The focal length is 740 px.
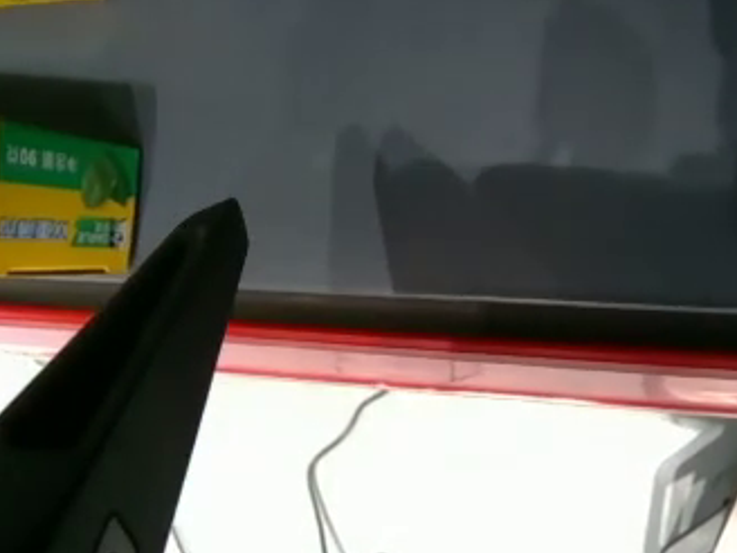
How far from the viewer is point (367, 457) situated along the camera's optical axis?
1.08 meters

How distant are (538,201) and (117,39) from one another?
0.12 metres

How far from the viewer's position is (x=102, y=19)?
0.21 m

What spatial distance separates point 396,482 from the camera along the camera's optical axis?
1075 mm

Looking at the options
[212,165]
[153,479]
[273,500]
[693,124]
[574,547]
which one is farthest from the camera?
[273,500]

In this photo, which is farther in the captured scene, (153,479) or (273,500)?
(273,500)

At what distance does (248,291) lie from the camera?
197 millimetres

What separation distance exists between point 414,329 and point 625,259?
5.5 cm

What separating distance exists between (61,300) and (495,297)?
12.7 cm

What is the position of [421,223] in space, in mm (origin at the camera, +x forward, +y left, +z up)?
(178, -13, 13)

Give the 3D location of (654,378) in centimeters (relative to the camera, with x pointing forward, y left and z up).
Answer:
(16.5, -6.7, -2.4)

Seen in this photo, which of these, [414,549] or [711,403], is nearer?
[711,403]

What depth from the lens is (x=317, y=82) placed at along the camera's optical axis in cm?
18.7

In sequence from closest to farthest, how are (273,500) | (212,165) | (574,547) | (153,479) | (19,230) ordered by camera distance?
(153,479) < (19,230) < (212,165) < (574,547) < (273,500)

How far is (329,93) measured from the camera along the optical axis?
0.19m

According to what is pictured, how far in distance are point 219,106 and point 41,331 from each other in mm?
84

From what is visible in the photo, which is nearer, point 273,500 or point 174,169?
point 174,169

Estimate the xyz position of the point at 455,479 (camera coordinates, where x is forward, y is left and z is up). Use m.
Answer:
(1.043, -0.126, -0.288)

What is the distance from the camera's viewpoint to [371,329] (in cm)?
19.0

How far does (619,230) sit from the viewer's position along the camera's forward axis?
161 mm

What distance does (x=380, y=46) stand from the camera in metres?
0.18

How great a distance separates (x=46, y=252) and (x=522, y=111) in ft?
0.38

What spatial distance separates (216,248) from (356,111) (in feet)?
0.22
